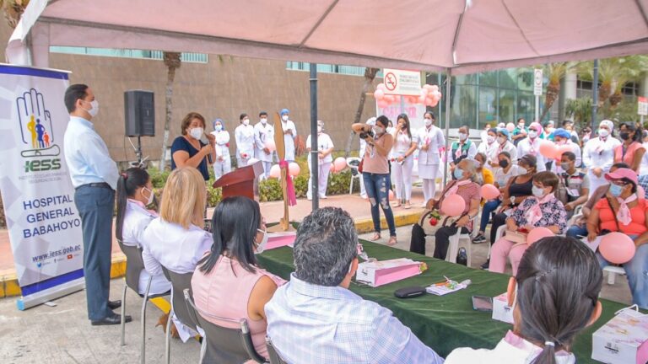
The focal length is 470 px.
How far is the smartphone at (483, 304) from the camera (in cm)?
208.6
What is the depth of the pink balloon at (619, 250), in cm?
342.6
